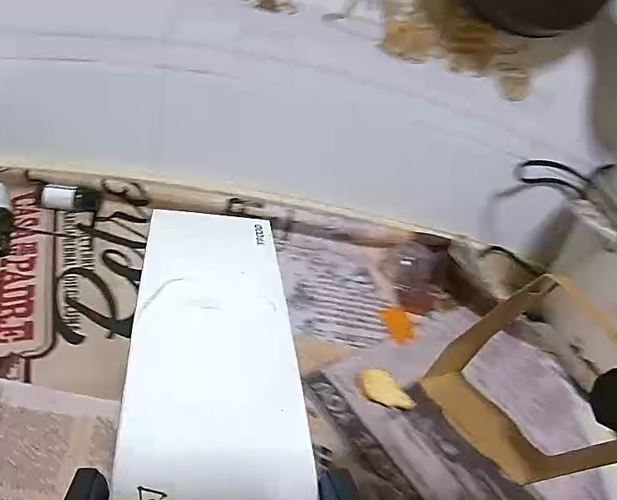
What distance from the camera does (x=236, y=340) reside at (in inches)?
5.55

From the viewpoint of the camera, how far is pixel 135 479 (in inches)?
3.76

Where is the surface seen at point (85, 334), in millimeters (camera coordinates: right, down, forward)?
(-173, 62, 363)

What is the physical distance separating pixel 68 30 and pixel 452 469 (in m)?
0.526

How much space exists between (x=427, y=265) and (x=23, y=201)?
0.452 metres

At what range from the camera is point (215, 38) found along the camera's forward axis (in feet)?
1.529

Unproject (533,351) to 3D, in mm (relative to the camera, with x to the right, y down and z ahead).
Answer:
(258, 101, 527)

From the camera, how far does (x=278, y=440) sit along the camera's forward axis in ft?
0.379

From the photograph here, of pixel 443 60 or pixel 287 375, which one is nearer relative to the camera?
pixel 287 375

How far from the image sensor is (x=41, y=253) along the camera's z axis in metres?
0.431

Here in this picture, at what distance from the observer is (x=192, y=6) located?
0.446 meters

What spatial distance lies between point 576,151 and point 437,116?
0.194 m

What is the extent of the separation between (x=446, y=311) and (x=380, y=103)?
23.0cm

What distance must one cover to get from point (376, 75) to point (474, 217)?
0.700 ft

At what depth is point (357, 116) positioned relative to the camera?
1.728 ft

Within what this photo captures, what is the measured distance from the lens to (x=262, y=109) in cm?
51.2

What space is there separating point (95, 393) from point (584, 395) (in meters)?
0.497

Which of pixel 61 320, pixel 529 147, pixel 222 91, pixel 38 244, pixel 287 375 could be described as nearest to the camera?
pixel 287 375

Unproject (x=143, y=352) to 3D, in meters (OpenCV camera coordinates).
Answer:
(-0.044, 0.027, 0.130)

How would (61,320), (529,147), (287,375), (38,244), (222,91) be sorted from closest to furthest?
(287,375)
(61,320)
(38,244)
(222,91)
(529,147)

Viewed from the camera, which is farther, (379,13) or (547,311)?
(547,311)

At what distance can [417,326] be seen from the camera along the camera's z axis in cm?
49.6

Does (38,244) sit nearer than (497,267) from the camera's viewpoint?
Yes
